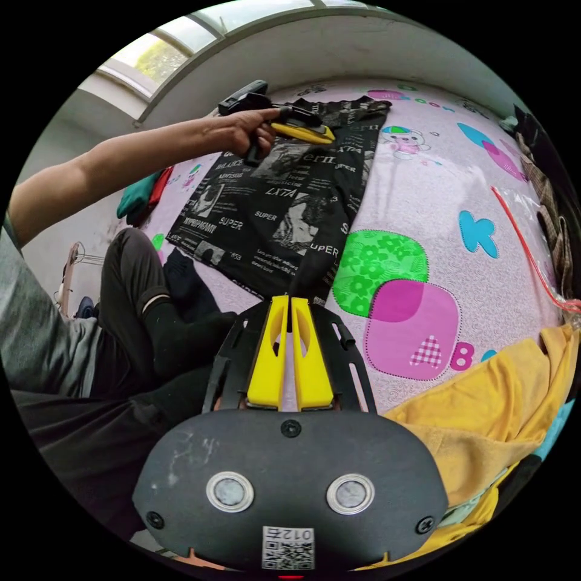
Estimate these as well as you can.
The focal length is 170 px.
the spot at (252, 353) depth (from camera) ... 3 inches
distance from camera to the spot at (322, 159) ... 11 inches
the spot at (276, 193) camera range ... 12 inches
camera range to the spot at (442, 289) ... 7 inches
